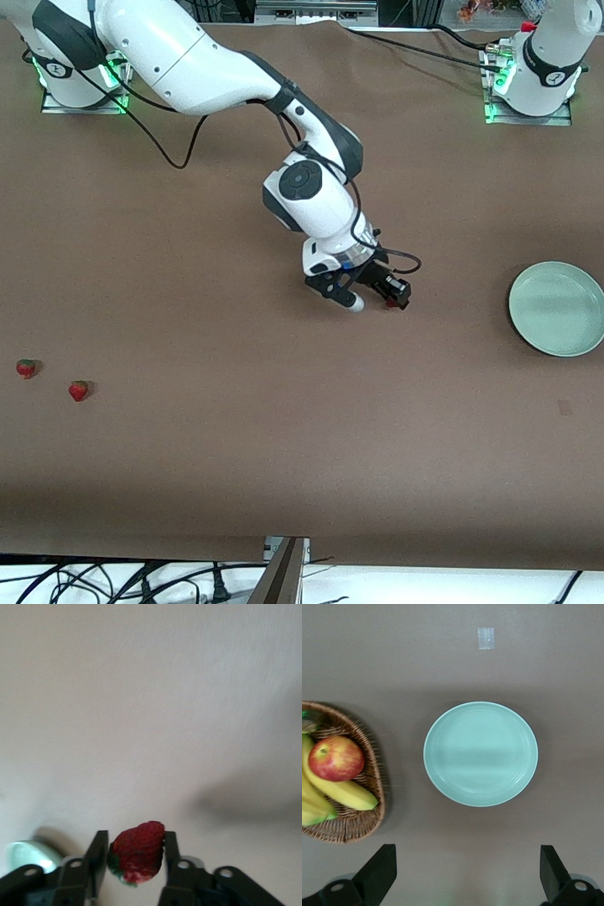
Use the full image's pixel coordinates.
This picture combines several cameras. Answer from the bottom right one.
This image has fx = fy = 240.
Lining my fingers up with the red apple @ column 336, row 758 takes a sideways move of 22 centimetres to the left.
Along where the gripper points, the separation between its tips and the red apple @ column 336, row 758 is 21 centimetres.
